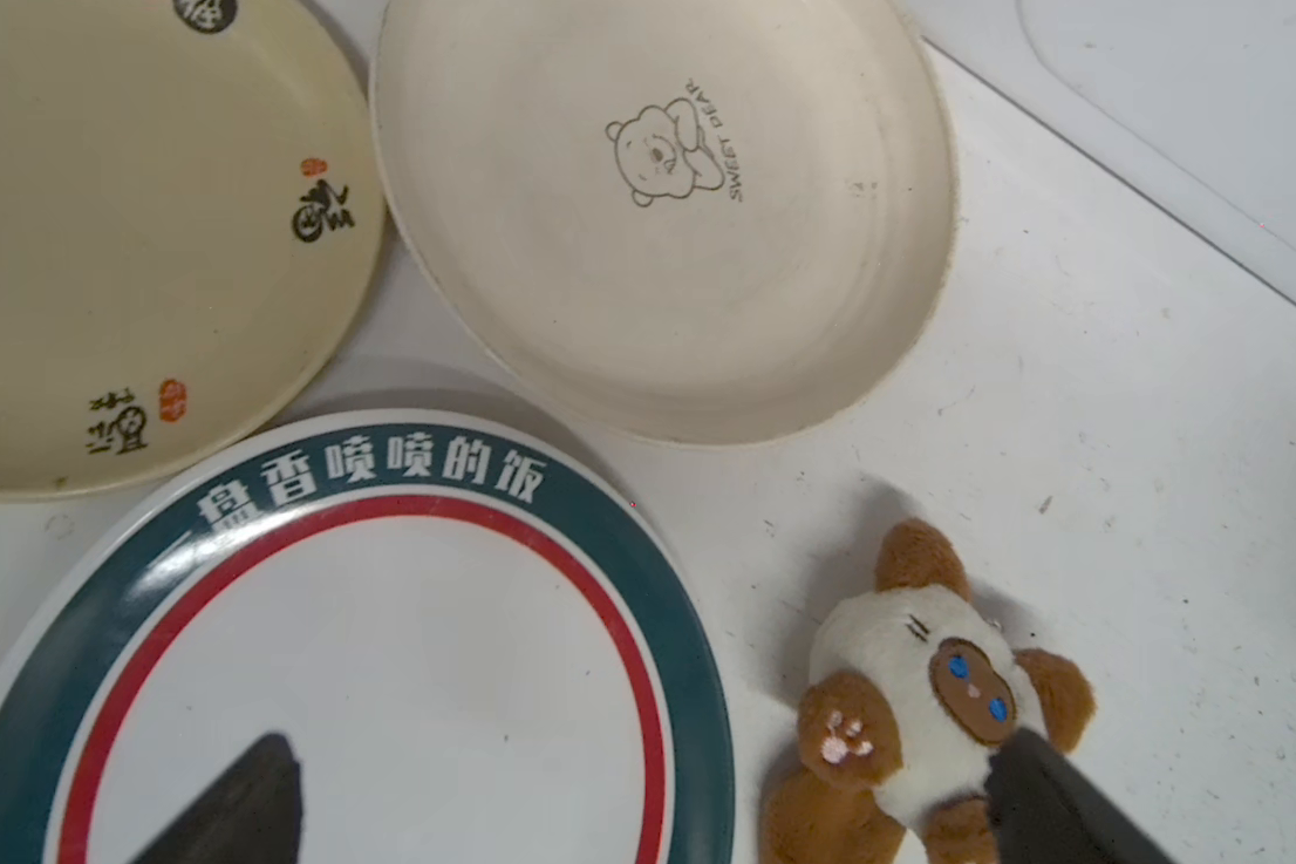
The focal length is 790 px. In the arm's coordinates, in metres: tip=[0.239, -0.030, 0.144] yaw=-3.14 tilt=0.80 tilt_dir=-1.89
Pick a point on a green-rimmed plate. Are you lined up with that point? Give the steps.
Green-rimmed plate: at (375, 705)
Where the gripper would land if it went straight down: (479, 658)
Error right in the picture ≈ -0.026 m
Error up in the picture ≈ -0.010 m
Picture right, in the arm's axes = (cos(yaw), sin(yaw)) = (cos(-3.14), sin(-3.14)) = (-1.000, -0.002)
Picture up, in the arm's axes = (-sin(yaw), cos(yaw)) = (0.002, -1.000)
Move = error right × picture right + error up × picture up = -0.026 × (-1.000, -0.002) + (-0.010) × (0.002, -1.000) = (0.026, 0.010) m
New position = tip + move = (0.239, -0.030) + (0.026, 0.010) = (0.265, -0.020) m
Distance to move = √(0.026² + 0.010²) = 0.028 m
Lined up (within 0.02 m)? 0.028 ≥ 0.02, so no
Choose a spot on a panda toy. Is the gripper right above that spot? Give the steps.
Panda toy: at (920, 716)
Where the gripper would land if it went straight down: (479, 658)
Error right in the picture ≈ 0.116 m
Error up in the picture ≈ -0.015 m
Picture right, in the arm's axes = (cos(yaw), sin(yaw)) = (cos(-3.14), sin(-3.14)) = (-1.000, -0.002)
Picture up, in the arm's axes = (-sin(yaw), cos(yaw)) = (0.002, -1.000)
Move = error right × picture right + error up × picture up = 0.116 × (-1.000, -0.002) + (-0.015) × (0.002, -1.000) = (-0.116, 0.015) m
New position = tip + move = (0.239, -0.030) + (-0.116, 0.015) = (0.123, -0.015) m
Distance to move = √((-0.116)² + 0.015²) = 0.117 m
Lined up (within 0.02 m)? 0.117 ≥ 0.02, so no
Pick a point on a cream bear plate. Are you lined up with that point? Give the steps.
Cream bear plate: at (667, 144)
Where the gripper would land if it went straight down: (479, 658)
Error right in the picture ≈ 0.056 m
Error up in the picture ≈ 0.154 m
Picture right, in the arm's axes = (cos(yaw), sin(yaw)) = (cos(-3.14), sin(-3.14)) = (-1.000, -0.002)
Picture up, in the arm's axes = (-sin(yaw), cos(yaw)) = (0.002, -1.000)
Move = error right × picture right + error up × picture up = 0.056 × (-1.000, -0.002) + 0.154 × (0.002, -1.000) = (-0.056, -0.154) m
New position = tip + move = (0.239, -0.030) + (-0.056, -0.154) = (0.183, -0.184) m
Distance to move = √((-0.056)² + (-0.154)²) = 0.164 m
Lined up (within 0.02 m)? 0.164 ≥ 0.02, so no
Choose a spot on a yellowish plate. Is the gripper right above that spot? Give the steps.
Yellowish plate: at (32, 206)
Where the gripper would land if it went straight down: (479, 658)
Error right in the picture ≈ -0.124 m
Error up in the picture ≈ 0.109 m
Picture right, in the arm's axes = (cos(yaw), sin(yaw)) = (cos(-3.14), sin(-3.14)) = (-1.000, -0.002)
Picture up, in the arm's axes = (-sin(yaw), cos(yaw)) = (0.002, -1.000)
Move = error right × picture right + error up × picture up = -0.124 × (-1.000, -0.002) + 0.109 × (0.002, -1.000) = (0.124, -0.109) m
New position = tip + move = (0.239, -0.030) + (0.124, -0.109) = (0.363, -0.139) m
Distance to move = √(0.124² + (-0.109)²) = 0.165 m
Lined up (within 0.02 m)? 0.165 ≥ 0.02, so no
